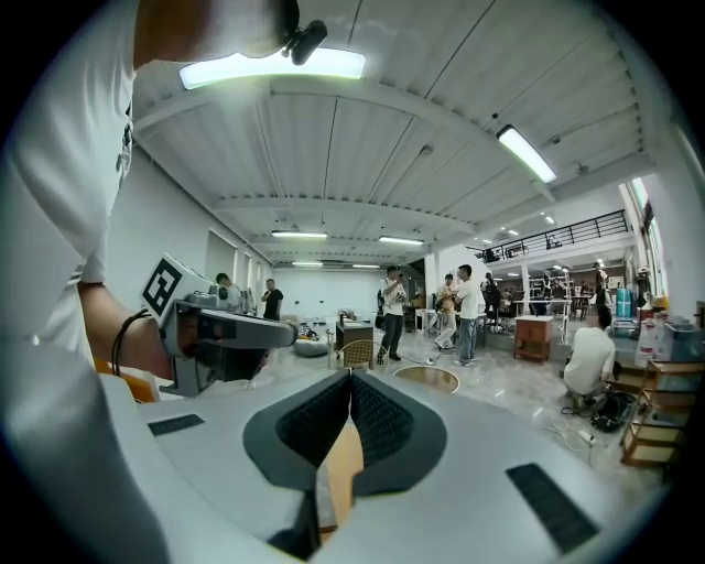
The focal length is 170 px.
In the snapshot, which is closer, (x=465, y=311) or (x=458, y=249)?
(x=465, y=311)

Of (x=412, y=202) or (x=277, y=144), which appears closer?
(x=277, y=144)

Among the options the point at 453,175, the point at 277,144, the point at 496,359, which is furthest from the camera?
the point at 496,359

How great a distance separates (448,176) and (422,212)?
105.9 cm

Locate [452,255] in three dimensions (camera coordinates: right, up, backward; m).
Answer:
(3.276, 0.984, -5.049)

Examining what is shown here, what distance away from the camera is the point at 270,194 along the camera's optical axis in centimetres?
222.0

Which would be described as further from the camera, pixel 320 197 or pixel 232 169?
pixel 320 197

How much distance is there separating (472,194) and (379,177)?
165.2 cm

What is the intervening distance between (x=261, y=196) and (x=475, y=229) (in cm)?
446.5

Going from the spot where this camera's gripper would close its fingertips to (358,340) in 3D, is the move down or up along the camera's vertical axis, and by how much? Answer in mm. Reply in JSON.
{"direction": "down", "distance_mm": 742}

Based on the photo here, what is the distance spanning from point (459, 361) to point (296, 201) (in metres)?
3.94

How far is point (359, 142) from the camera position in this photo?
1.46 metres

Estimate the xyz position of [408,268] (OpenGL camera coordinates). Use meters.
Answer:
(1.884, 0.564, -5.671)

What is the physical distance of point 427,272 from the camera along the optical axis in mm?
5130

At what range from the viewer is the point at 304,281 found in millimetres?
5362

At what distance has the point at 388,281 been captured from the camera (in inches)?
115.87

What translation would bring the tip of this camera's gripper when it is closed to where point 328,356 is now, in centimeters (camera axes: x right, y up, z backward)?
(-46.5, -125.0, -270.5)

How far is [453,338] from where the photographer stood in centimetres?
374.2

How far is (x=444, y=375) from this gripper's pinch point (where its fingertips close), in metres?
1.78

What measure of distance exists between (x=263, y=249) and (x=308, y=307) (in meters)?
2.35

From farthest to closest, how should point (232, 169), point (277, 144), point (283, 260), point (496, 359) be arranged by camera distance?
point (283, 260)
point (496, 359)
point (232, 169)
point (277, 144)

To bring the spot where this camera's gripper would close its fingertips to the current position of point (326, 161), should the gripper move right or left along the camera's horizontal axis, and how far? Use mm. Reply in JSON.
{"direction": "left", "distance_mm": 337}

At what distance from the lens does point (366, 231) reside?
3988 mm

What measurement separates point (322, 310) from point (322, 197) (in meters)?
3.78

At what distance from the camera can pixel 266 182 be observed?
1.93 m

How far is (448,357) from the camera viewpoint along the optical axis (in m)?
2.84

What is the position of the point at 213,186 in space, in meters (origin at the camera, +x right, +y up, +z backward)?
(-2.062, 1.419, -1.741)
